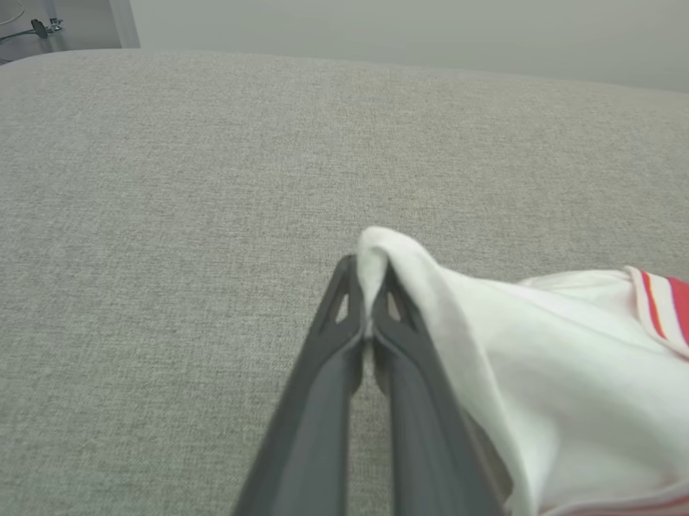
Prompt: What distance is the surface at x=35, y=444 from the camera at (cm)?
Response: 14.0 cm

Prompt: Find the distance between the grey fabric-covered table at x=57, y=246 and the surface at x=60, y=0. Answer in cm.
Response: 181.4 cm

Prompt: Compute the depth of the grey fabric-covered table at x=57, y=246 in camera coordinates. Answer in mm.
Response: 193 mm

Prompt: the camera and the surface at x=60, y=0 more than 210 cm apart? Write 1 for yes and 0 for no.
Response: 0

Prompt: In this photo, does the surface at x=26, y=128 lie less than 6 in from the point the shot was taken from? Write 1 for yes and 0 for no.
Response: 0

